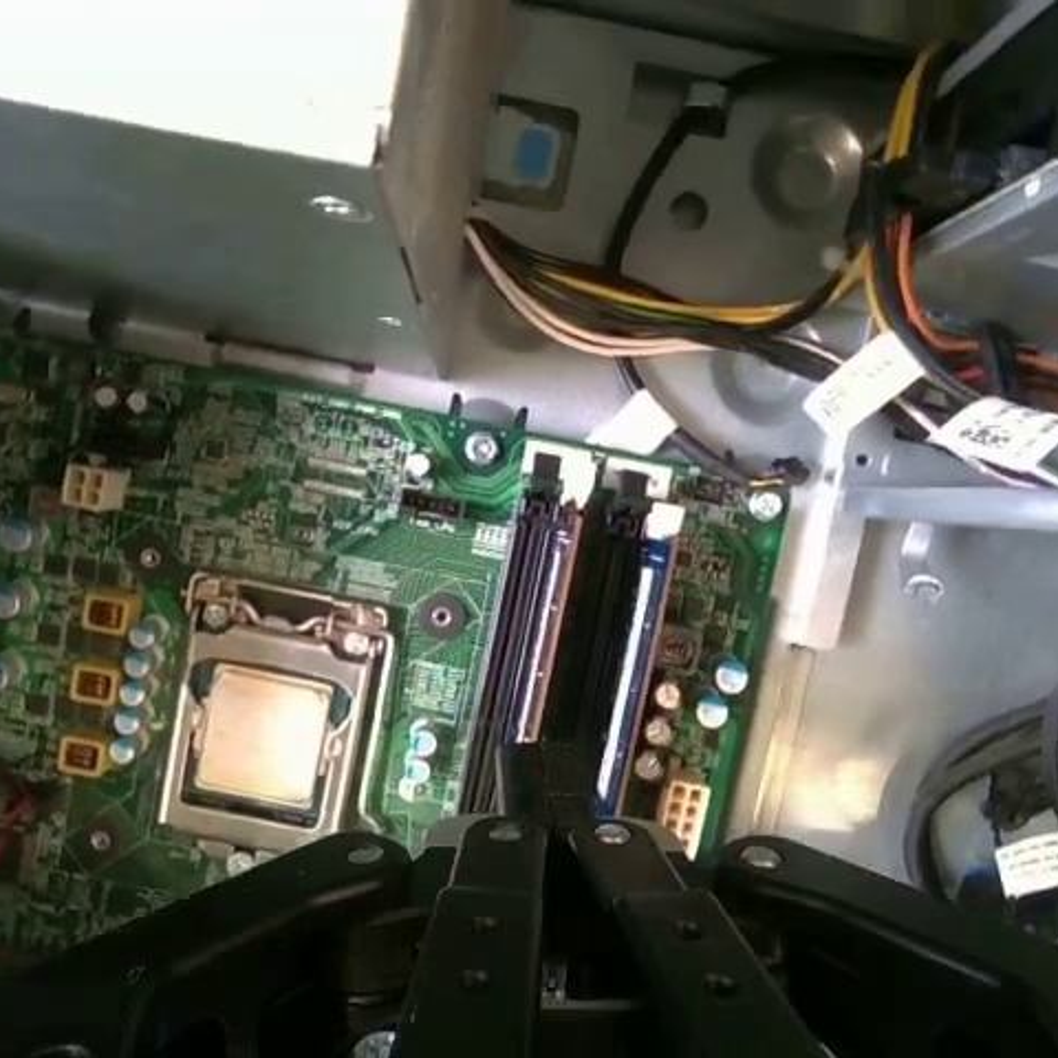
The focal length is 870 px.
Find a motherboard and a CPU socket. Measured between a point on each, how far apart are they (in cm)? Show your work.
Motherboard: pixel (159, 622), depth ≈ 21.8 cm
CPU socket: pixel (287, 666), depth ≈ 21.6 cm
Offset across the image ≈ 3.4 cm
Depth offset = 21.8 − 21.6 = 0.2 cm
Total distance = √(offset across the image² + depth offset²) = √(3.4² + 0.2²) = 3.4 cm
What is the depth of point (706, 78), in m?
0.220
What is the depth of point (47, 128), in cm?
8.0
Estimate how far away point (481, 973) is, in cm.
8.2
